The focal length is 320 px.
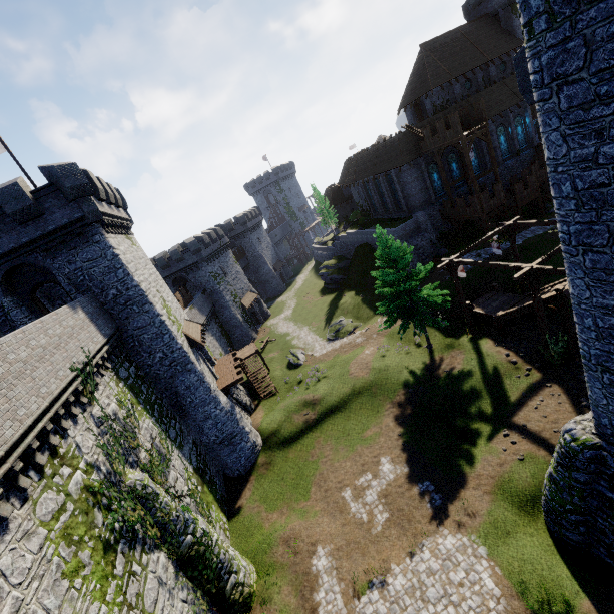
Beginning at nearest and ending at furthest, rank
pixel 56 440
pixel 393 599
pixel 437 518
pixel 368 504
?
pixel 56 440 < pixel 393 599 < pixel 437 518 < pixel 368 504

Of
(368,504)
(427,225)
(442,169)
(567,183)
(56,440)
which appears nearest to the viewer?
(567,183)

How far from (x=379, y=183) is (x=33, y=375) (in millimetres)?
42255

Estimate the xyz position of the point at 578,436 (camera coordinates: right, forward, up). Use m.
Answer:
(8.94, 10.41, -4.26)

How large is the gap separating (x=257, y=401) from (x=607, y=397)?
2809 centimetres

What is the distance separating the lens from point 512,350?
21779 millimetres

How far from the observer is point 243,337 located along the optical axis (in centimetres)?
4824

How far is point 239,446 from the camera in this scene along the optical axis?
24002 mm

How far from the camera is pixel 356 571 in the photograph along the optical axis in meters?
14.7

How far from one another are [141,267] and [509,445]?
85.8 feet

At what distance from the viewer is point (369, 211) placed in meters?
48.8

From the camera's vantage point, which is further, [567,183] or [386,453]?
[386,453]

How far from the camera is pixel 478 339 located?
24606 millimetres

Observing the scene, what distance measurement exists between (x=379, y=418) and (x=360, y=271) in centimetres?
2642

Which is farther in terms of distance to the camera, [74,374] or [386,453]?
[386,453]

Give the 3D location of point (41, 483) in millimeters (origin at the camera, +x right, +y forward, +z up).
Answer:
(-7946, 9592, -5286)

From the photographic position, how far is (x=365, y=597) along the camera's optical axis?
44.4 feet

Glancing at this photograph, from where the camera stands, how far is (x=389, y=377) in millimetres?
25709

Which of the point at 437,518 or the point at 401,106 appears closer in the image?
the point at 437,518

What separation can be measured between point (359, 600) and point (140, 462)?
11503 mm

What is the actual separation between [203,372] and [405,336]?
18265 millimetres

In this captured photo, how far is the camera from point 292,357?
120 ft

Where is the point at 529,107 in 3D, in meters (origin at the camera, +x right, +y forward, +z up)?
(28.01, 40.48, 25.06)
